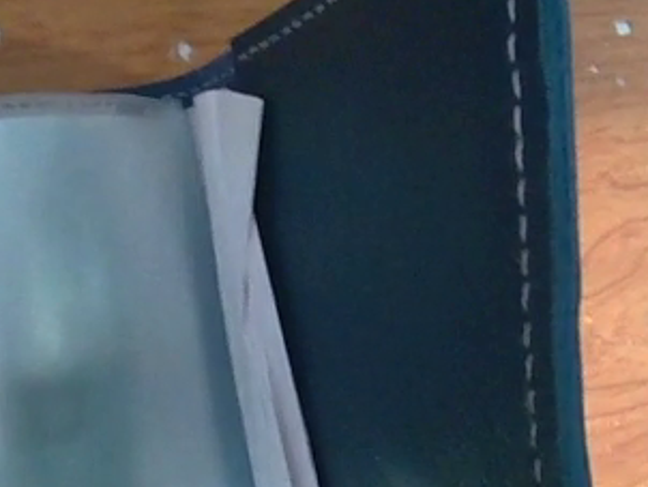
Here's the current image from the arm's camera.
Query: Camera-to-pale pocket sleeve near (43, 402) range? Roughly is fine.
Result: 11 cm
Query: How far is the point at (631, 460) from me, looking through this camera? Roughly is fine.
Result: 19 cm
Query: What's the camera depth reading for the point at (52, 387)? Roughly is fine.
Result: 11 cm
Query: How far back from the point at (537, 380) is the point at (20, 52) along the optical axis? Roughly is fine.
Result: 5 cm
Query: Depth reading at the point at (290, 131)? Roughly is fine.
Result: 11 cm
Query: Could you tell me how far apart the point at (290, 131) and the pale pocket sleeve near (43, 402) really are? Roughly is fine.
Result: 5 cm
